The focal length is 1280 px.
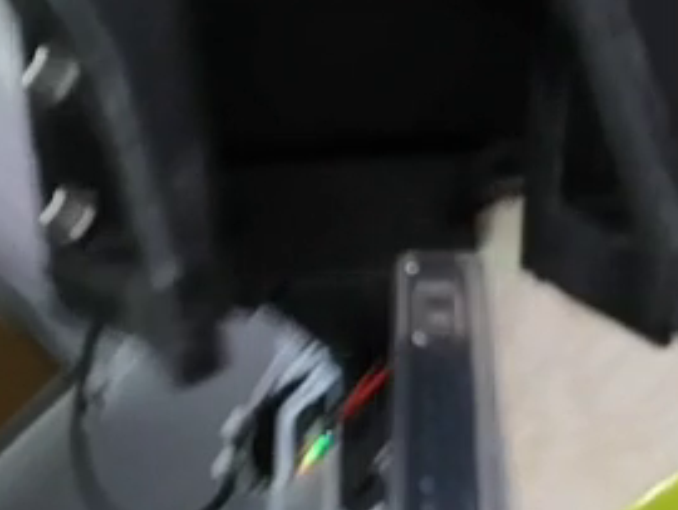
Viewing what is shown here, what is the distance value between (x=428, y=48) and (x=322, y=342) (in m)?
0.352

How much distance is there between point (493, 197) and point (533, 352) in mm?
287

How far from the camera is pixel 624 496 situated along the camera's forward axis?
0.401 meters

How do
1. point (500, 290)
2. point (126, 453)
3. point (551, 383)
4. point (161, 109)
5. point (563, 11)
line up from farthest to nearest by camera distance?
point (126, 453), point (500, 290), point (551, 383), point (563, 11), point (161, 109)

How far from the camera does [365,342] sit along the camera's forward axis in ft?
1.764

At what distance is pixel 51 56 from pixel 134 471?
21.99 inches

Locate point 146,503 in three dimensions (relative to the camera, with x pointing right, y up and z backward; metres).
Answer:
(-0.102, -0.130, -0.663)

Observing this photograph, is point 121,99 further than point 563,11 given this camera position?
No

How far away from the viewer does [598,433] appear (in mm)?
429

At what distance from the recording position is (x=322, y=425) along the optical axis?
22.60 inches

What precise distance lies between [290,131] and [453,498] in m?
0.097

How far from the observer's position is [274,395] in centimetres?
62.7

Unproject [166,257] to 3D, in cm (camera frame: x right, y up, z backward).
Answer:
(-1.7, 0.0, -12.6)

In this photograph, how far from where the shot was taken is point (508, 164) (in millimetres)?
210

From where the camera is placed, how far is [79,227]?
7.24 inches

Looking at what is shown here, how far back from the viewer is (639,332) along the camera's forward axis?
15.6 cm

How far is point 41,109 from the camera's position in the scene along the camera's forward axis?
0.183m

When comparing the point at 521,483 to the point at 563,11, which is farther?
the point at 521,483

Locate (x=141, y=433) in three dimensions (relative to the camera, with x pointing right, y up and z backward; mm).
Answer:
(-113, -101, -725)

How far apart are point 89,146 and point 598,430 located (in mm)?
288

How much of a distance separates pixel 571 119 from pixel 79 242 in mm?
73

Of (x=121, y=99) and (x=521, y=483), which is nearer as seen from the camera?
(x=121, y=99)

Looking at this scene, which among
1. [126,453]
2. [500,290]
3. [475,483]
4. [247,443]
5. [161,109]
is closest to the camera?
[475,483]
